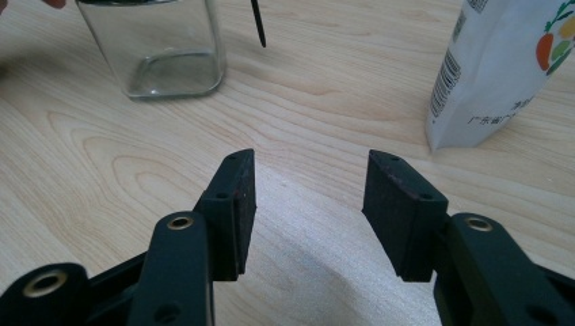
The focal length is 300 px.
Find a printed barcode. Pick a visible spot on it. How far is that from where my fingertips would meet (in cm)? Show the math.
Where the fingertips would meet: pixel (310, 180), depth ~ 11.2 cm
Printed barcode: pixel (449, 71), depth ~ 15.4 cm
Ahead = object depth - fingertip depth = 15.4 - 11.2 = 4.2 cm
Right of the fingertips ~ 7.6 cm
Down from the fingertips ~ -5.4 cm
Straight-line distance = sqrt(ahead**2 + right**2 + down**2) = sqrt(4.2**2 + 7.6**2 + (-5.4)**2) = 10.2 cm
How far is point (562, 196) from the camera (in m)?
0.149
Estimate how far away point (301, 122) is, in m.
0.188
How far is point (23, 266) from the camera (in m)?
0.128
